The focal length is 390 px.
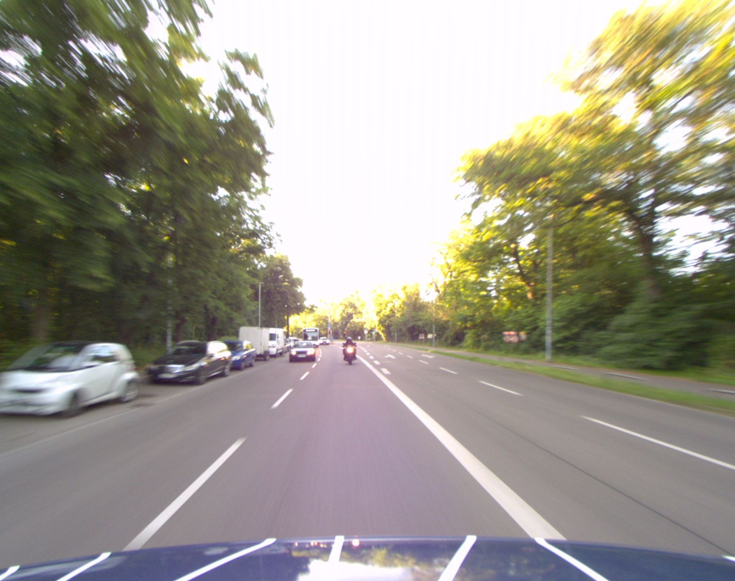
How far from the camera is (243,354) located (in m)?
19.3

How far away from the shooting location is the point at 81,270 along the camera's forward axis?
11.3m

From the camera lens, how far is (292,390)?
12200 mm

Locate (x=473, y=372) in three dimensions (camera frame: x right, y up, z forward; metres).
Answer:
(4.84, -3.83, 18.06)

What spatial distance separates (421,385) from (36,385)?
10.5 meters

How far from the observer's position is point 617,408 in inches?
368

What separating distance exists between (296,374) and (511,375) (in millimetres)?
9395

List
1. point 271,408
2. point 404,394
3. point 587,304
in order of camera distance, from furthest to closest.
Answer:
1. point 587,304
2. point 404,394
3. point 271,408

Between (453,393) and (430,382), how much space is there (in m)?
2.64

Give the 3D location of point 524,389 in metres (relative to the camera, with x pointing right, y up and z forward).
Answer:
(4.94, -3.20, 12.46)

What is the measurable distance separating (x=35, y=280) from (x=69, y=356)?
448 centimetres

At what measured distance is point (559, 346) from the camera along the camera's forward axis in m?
23.6

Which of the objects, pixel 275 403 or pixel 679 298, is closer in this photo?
pixel 275 403

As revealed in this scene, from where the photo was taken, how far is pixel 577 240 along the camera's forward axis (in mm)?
26230

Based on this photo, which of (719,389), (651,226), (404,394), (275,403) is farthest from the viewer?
(651,226)

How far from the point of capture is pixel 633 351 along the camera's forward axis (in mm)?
17432

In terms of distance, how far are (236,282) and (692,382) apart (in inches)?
1025

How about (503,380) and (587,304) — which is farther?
(587,304)

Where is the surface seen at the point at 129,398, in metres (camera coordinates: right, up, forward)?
(-6.06, -2.72, 9.18)

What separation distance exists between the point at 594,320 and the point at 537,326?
474 centimetres

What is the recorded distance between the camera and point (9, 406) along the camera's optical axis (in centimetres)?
674

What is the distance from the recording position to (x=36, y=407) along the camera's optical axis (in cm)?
680

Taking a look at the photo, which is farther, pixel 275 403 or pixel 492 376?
pixel 492 376
